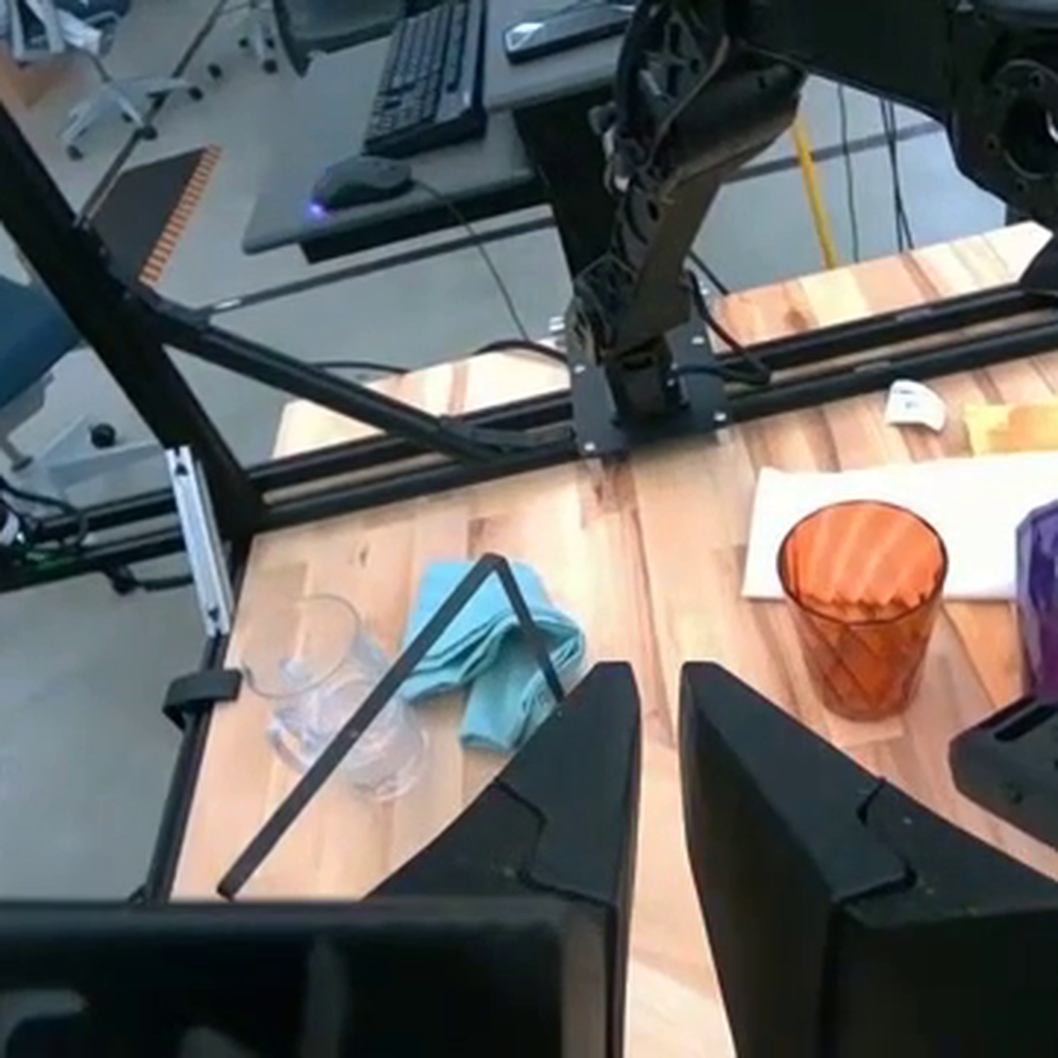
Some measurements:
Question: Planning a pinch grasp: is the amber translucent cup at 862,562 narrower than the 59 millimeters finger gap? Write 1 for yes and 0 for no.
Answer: 0

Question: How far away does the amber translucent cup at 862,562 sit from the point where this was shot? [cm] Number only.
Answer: 53

